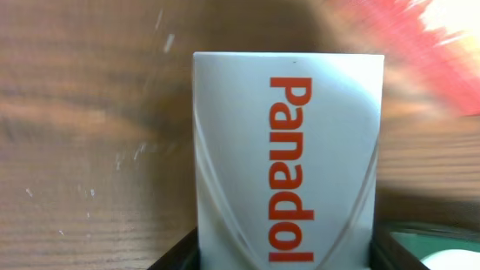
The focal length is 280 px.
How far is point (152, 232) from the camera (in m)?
0.119
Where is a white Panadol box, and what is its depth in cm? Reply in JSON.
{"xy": [287, 105], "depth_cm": 7.0}
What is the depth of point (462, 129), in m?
0.140
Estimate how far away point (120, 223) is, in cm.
11.7
